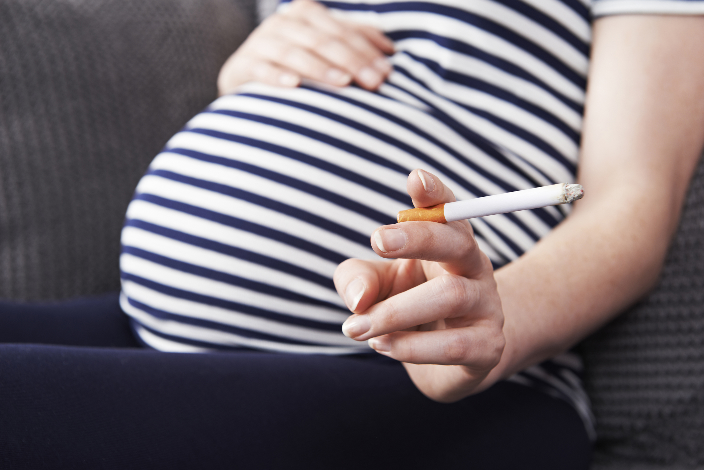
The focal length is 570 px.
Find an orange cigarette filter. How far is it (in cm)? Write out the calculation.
Position in the image: (424, 214)
Opposite edges: (396, 216), (444, 213)
Span in the image = sqrt((444 - 396)**2 + (216 - 213)**2) = 48 px
True span ~ 2.0 cm
Distance from the camera = focal length * true span / span in the image = 570 * 2.0 / 48 = 23.8 cm
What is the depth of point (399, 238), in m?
0.220
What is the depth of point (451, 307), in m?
0.238
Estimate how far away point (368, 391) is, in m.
0.341
